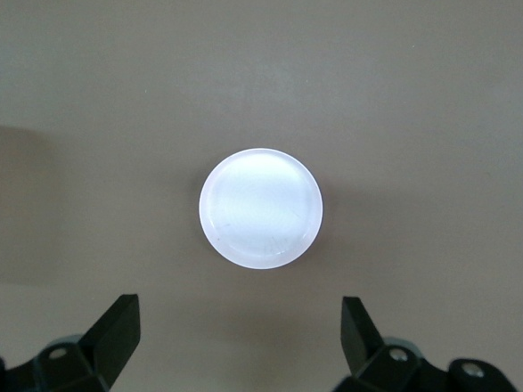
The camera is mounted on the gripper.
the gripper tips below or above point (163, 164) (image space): below
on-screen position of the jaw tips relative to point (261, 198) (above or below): below
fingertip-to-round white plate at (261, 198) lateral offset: 6mm right
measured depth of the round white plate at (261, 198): 526mm
